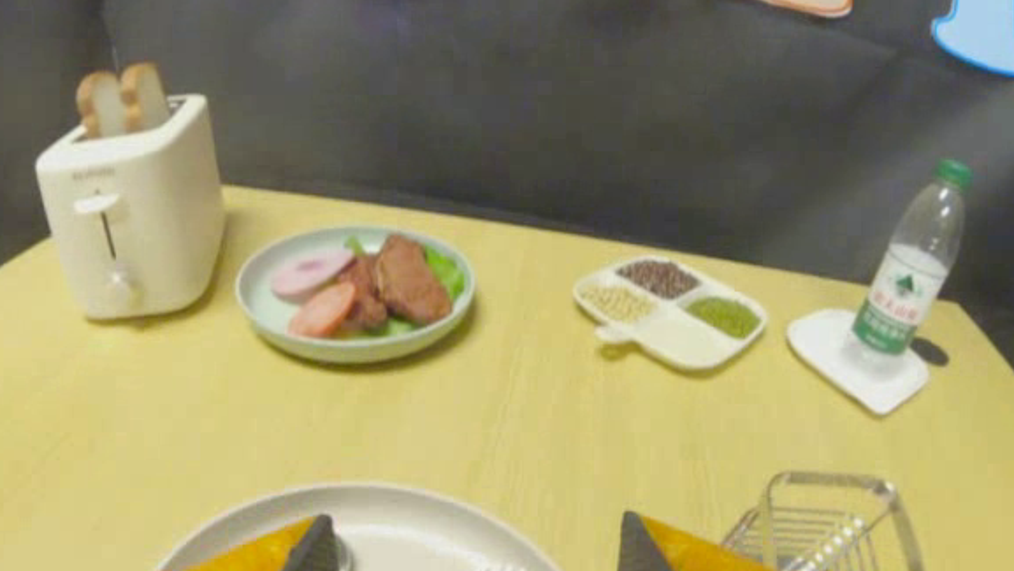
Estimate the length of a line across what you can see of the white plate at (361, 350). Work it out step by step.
Real size: about 22.1 cm
Opposite edges: (238, 294), (475, 294)
Apparent size = 475 - 238 = 237 px
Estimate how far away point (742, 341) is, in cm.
49.8
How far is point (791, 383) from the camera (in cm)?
46.7
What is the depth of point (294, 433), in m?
0.37
